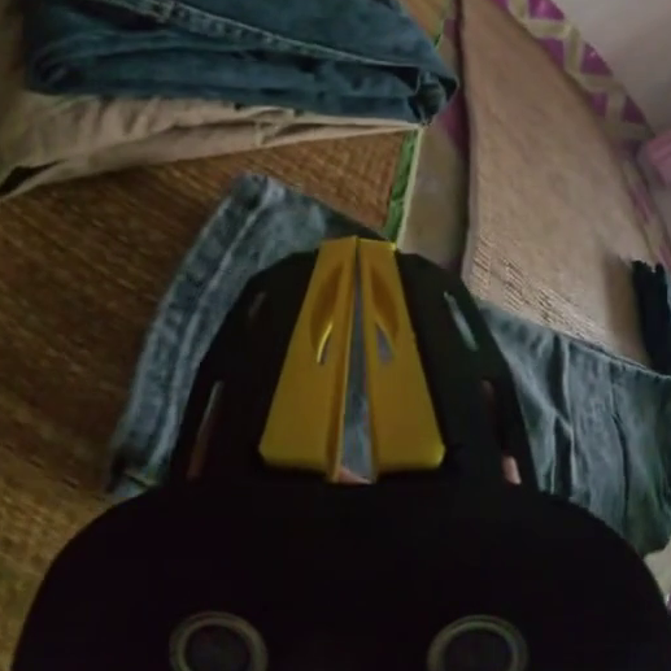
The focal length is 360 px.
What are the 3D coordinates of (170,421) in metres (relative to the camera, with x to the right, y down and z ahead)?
(-0.102, 0.057, 0.220)

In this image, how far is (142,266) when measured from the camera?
0.788 feet

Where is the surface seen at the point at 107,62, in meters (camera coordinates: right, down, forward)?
(-0.166, -0.174, 0.178)

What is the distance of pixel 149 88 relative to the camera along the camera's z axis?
0.209m

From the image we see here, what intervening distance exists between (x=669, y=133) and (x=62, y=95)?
2.642m

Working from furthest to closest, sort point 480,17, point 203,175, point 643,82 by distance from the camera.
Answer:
point 643,82 → point 480,17 → point 203,175

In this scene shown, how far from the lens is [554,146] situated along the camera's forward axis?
2.661 feet

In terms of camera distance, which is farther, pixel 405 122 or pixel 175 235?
pixel 405 122

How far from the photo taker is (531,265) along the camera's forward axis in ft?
1.758

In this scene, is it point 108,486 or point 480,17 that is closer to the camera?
point 108,486

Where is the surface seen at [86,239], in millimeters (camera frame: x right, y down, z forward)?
(-177, -57, 221)

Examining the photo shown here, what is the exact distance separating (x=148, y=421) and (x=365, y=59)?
14.89 inches

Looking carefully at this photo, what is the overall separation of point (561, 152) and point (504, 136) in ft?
1.171

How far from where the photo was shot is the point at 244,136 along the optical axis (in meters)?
0.293

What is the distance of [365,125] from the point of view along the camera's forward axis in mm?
378

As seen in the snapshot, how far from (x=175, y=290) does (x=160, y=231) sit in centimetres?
5.3

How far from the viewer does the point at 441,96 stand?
0.383 m

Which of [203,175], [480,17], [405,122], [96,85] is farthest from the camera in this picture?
[480,17]

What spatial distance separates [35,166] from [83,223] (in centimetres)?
5.4

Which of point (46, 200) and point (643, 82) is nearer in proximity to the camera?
point (46, 200)

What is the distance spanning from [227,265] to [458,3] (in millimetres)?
1274

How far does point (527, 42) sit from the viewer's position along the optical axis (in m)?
1.158

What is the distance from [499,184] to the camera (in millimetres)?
551
